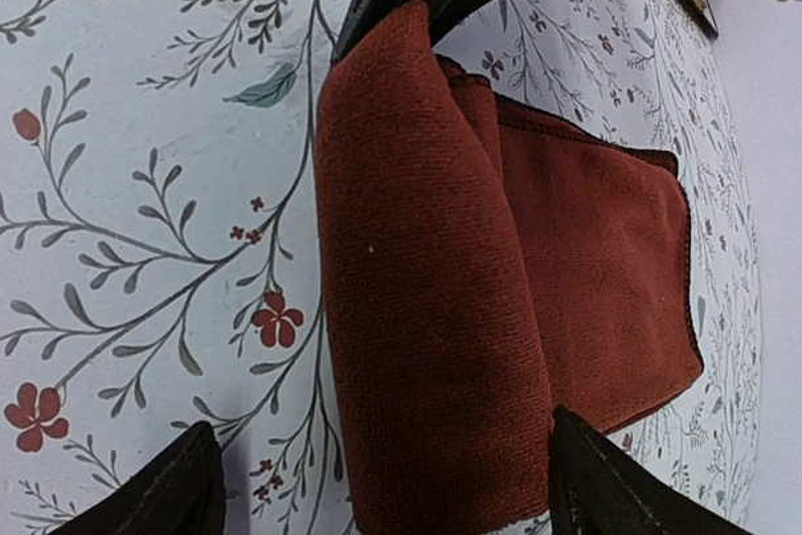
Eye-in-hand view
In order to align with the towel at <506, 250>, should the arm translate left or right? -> Easy: right.
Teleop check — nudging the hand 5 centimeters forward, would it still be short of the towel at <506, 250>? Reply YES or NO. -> NO
